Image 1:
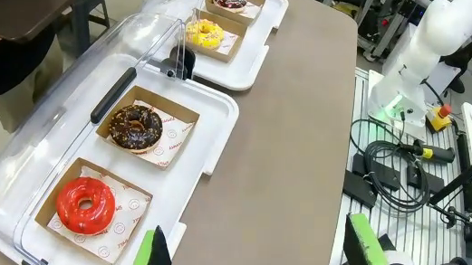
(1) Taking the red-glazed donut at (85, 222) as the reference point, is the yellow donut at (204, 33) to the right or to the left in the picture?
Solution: Right.
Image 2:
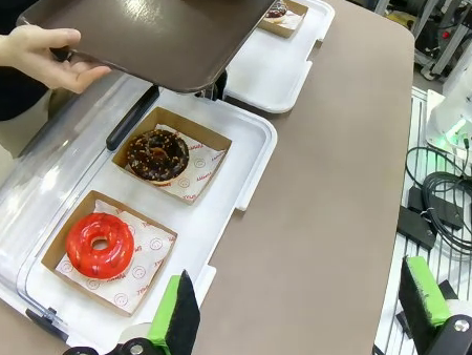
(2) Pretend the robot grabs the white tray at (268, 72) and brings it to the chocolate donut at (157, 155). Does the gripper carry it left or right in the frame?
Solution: Left.
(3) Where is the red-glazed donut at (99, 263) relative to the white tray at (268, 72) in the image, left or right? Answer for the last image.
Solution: Left.
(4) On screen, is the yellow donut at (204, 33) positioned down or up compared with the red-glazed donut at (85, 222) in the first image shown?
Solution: Up.
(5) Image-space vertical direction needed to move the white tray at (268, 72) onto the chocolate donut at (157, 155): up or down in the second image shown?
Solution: Down.
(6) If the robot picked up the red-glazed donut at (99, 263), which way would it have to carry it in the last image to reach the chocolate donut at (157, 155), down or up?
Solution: Up.
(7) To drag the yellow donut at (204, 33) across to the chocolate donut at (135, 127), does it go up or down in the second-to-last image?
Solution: Down.
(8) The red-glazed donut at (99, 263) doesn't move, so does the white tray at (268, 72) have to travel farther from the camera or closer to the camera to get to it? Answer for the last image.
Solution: Closer.
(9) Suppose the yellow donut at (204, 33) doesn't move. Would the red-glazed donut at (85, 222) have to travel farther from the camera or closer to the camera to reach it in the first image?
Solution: Farther.
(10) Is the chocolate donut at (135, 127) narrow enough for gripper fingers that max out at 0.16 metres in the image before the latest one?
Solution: Yes.
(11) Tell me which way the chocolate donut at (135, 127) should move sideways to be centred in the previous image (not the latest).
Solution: Right.
